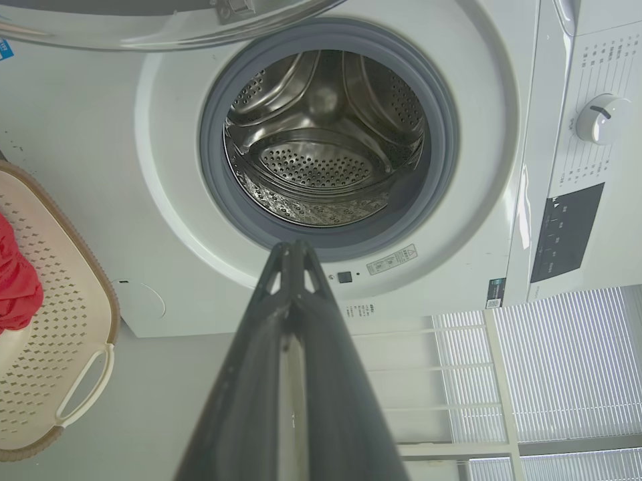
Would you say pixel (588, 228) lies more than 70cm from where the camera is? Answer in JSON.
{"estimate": false}
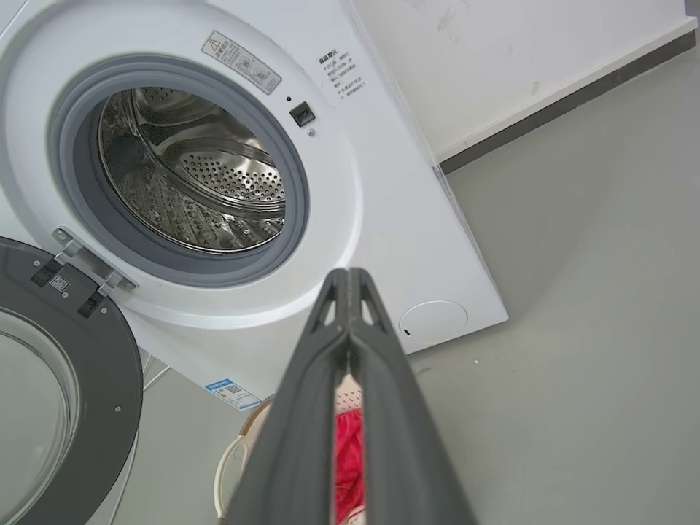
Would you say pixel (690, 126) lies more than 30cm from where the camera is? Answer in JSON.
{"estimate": true}
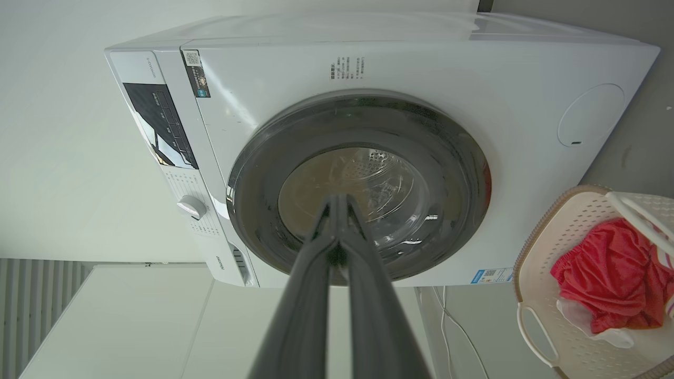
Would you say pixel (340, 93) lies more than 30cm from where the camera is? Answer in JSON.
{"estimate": true}
